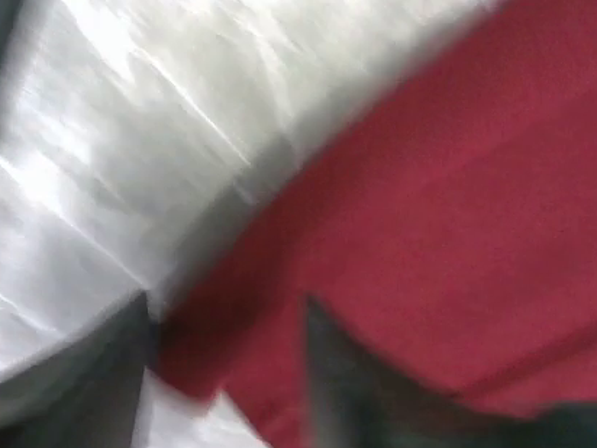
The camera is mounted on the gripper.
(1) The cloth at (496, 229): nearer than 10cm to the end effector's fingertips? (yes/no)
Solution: Yes
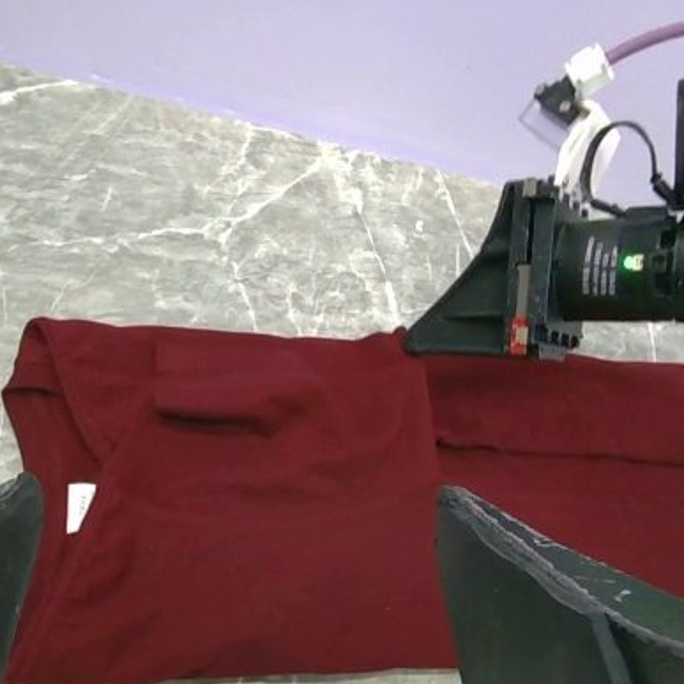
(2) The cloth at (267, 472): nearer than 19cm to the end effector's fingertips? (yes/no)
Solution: No
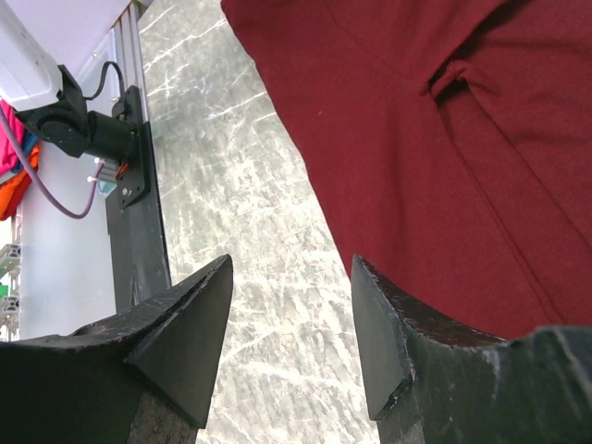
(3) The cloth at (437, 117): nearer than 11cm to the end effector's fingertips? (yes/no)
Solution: No
